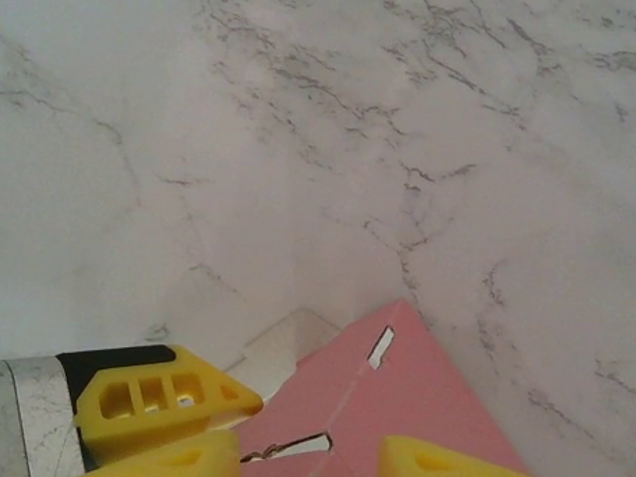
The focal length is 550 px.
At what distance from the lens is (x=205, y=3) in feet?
0.809

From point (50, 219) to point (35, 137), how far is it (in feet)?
0.133

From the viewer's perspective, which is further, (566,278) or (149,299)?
(149,299)

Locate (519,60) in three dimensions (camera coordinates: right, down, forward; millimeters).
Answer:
(82, -72, 226)

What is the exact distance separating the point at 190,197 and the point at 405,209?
9.7 cm

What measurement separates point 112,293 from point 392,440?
20.4 cm

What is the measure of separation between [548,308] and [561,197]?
46mm

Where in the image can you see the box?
(419,398)

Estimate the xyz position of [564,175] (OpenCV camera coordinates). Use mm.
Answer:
(100, -26, 224)

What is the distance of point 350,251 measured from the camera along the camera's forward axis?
23.9cm

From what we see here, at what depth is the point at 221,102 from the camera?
247 millimetres

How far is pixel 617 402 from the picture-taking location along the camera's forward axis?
0.223 m

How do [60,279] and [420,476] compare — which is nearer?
[420,476]

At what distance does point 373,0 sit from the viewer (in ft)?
0.770

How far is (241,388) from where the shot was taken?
18.5 cm

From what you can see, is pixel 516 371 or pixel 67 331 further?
pixel 67 331

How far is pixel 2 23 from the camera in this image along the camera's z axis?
0.863 ft

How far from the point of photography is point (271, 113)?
24.3 cm
